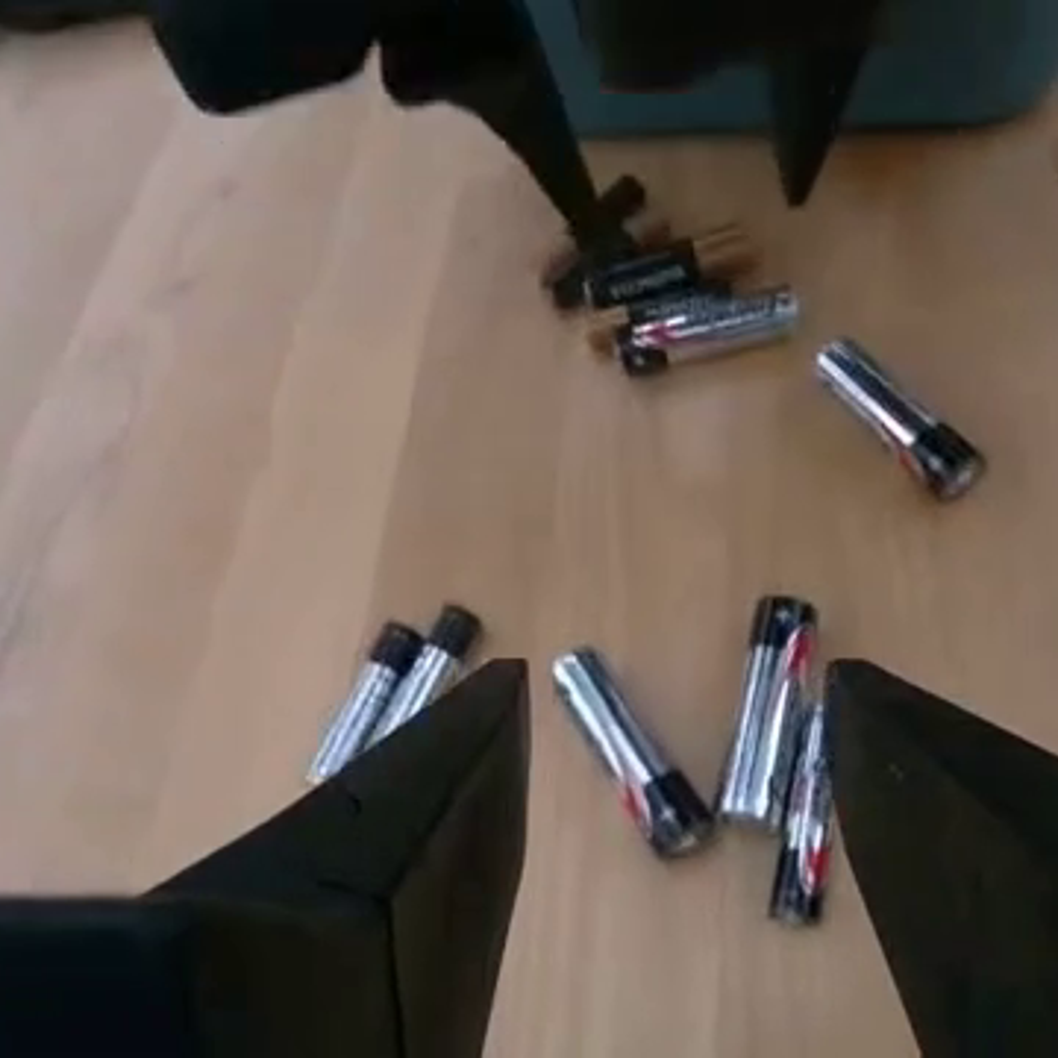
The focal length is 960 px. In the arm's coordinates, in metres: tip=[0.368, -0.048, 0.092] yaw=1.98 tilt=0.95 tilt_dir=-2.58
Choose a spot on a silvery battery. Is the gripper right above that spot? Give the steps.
Silvery battery: at (753, 792)
Going straight down, the gripper lands at: (764, 893)
Gap right in the picture ≈ -0.001 m
Gap up in the picture ≈ 0.019 m
Picture right, in the arm's axes = (cos(yaw), sin(yaw)) = (cos(1.98), sin(1.98)) = (-0.398, 0.917)
Picture up, in the arm's axes = (-sin(yaw), cos(yaw)) = (-0.917, -0.398)
Move = gap right × picture right + gap up × picture up = -0.001 × (-0.398, 0.917) + 0.019 × (-0.917, -0.398) = (-0.017, -0.008) m
New position = tip + move = (0.368, -0.048) + (-0.017, -0.008) = (0.351, -0.056) m
Length of the move = √((-0.017)² + (-0.008)²) = 0.019 m
Lined up (within 0.02 m)? 0.019 < 0.02, so yes
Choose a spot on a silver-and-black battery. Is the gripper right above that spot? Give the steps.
Silver-and-black battery: at (930, 445)
Going straight down, the gripper lands at: (764, 893)
Gap right in the picture ≈ 0.047 m
Gap up in the picture ≈ 0.095 m
Picture right, in the arm's axes = (cos(yaw), sin(yaw)) = (cos(1.98), sin(1.98)) = (-0.398, 0.917)
Picture up, in the arm's axes = (-sin(yaw), cos(yaw)) = (-0.917, -0.398)
Move = gap right × picture right + gap up × picture up = 0.047 × (-0.398, 0.917) + 0.095 × (-0.917, -0.398) = (-0.106, 0.005) m
New position = tip + move = (0.368, -0.048) + (-0.106, 0.005) = (0.262, -0.043) m
Length of the move = √((-0.106)² + 0.005²) = 0.106 m
Lined up (within 0.02 m)? 0.106 ≥ 0.02, so no
